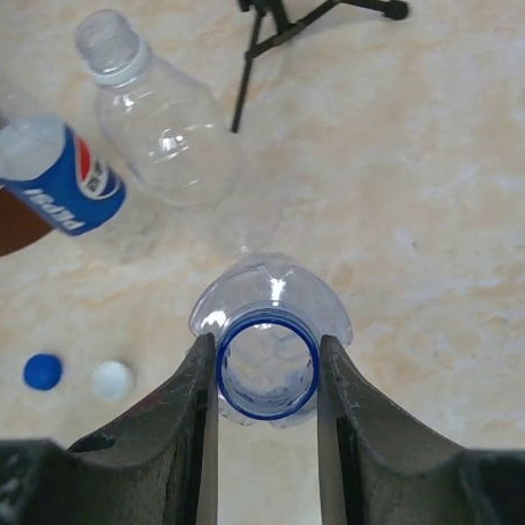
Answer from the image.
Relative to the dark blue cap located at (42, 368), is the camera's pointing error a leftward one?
no
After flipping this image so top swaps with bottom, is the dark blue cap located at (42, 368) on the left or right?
left
